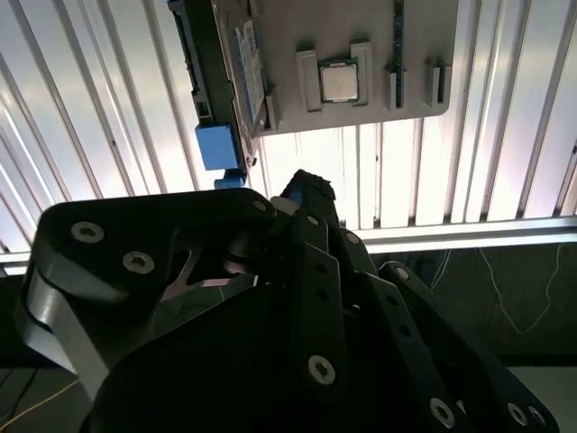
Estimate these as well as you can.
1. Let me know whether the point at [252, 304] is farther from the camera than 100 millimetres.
No.
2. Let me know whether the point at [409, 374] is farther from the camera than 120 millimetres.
No.
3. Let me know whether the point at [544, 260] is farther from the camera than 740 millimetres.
Yes.
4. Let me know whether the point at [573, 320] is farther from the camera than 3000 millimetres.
No.
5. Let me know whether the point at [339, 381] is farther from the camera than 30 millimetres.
Yes.
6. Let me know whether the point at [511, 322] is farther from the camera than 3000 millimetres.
No.
